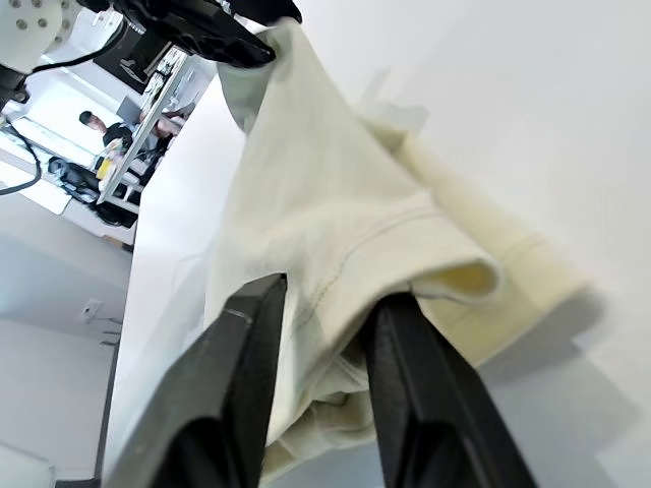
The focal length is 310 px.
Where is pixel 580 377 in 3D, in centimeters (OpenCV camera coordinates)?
(6.8, 3.1, 8.2)

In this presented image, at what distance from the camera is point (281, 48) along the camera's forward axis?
180 millimetres

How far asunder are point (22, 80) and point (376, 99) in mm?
246

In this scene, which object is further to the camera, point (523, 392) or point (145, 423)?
point (523, 392)

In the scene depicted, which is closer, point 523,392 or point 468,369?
point 468,369

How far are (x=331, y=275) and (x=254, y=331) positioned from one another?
31 mm

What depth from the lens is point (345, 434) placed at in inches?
4.16

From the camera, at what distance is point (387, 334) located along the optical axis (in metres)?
0.065

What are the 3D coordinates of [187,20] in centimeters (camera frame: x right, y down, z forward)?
(-7.9, -13.8, 17.6)

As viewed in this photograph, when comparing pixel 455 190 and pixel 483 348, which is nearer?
pixel 483 348

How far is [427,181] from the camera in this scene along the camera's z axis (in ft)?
0.453

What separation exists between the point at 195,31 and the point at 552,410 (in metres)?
0.242

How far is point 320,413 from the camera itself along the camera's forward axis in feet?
0.363

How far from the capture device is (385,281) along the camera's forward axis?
0.239 ft

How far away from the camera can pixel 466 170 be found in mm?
132

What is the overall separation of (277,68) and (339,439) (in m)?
0.191

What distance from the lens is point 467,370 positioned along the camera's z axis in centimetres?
6.2
